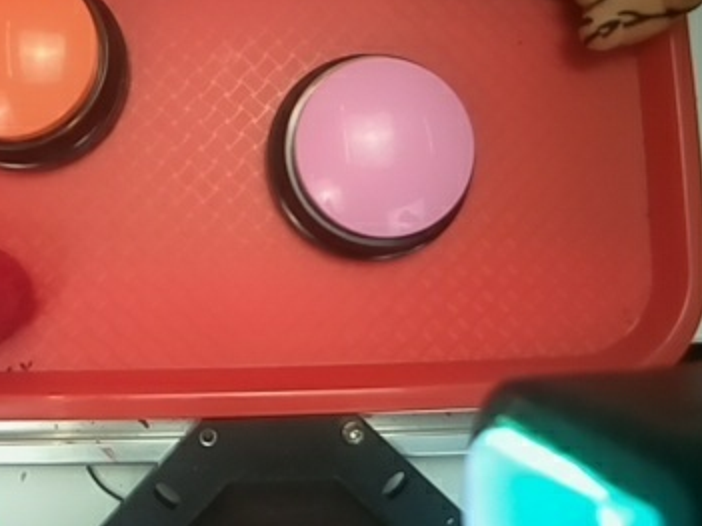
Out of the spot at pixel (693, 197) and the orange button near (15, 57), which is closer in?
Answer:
It's the orange button near (15, 57).
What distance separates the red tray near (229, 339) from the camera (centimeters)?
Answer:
The depth is 27.9 cm.
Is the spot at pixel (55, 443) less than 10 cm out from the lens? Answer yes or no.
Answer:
no
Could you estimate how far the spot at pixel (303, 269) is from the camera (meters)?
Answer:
That's 0.286 m.
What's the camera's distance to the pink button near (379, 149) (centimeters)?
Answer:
I'd estimate 25.7 cm.
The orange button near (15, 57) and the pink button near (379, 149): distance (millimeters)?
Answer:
Straight line: 144 mm.
